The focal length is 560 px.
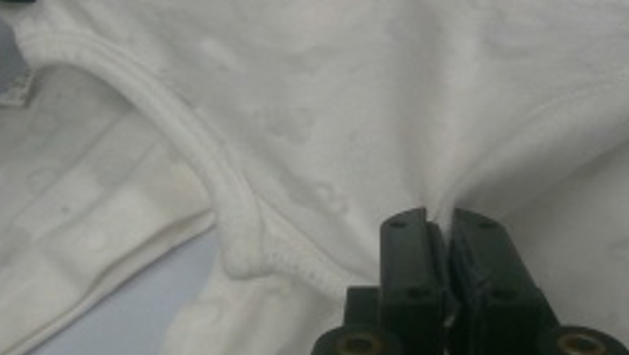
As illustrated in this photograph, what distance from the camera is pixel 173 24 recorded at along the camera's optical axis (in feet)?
0.650

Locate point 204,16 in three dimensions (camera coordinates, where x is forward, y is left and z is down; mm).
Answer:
(202, 37, -54)

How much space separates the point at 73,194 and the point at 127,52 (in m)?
0.067

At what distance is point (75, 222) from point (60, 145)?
45 mm

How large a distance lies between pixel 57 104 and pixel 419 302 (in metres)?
0.229

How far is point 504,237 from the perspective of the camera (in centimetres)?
9.1

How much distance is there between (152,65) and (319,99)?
0.055m

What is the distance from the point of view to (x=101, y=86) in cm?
25.8

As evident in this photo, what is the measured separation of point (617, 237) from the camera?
0.148 metres

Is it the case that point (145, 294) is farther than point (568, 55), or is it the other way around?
point (145, 294)

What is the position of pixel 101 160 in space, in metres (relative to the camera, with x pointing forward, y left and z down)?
(0.230, 0.082, -0.006)

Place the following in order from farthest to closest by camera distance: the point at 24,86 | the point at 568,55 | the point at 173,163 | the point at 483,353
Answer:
the point at 24,86
the point at 173,163
the point at 568,55
the point at 483,353

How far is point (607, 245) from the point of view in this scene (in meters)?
0.148

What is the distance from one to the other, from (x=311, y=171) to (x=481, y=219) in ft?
0.180

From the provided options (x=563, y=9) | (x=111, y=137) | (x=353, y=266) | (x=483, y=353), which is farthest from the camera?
(x=111, y=137)

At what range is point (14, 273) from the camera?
0.694ft

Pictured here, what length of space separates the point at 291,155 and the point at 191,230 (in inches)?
2.38

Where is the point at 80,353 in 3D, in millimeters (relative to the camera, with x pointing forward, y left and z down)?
(183, 74, 57)

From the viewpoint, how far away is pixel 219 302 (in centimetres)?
17.5

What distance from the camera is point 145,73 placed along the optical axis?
183 mm

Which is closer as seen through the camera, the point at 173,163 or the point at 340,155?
the point at 340,155

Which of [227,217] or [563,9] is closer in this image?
[227,217]

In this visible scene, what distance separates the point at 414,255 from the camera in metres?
0.089
